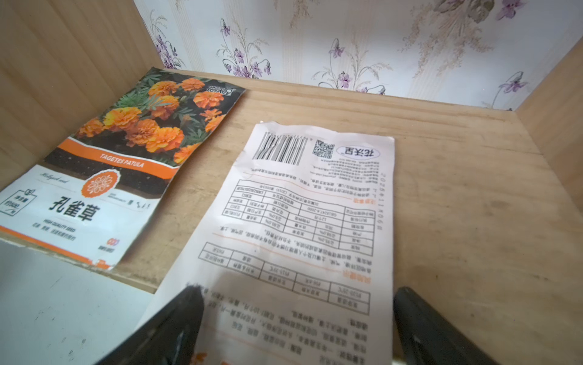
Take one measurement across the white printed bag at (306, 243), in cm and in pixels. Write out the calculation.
Physical size ≈ 11.5 cm
Edge pixels: (186, 242), (393, 245)
Size in the image = √((393 − 186)² + (245 − 242)²) = 207 px
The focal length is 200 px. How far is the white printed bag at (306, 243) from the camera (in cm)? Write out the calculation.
Distance from the camera = focal length × physical size ÷ size in the image = 200 × 11.5 ÷ 207 = 11.1 cm
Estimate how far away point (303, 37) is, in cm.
33.0
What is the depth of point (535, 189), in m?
0.135
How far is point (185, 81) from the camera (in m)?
0.209
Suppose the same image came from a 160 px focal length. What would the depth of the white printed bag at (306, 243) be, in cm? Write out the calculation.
Distance from the camera = focal length × physical size ÷ size in the image = 160 × 11.5 ÷ 207 = 8.9 cm
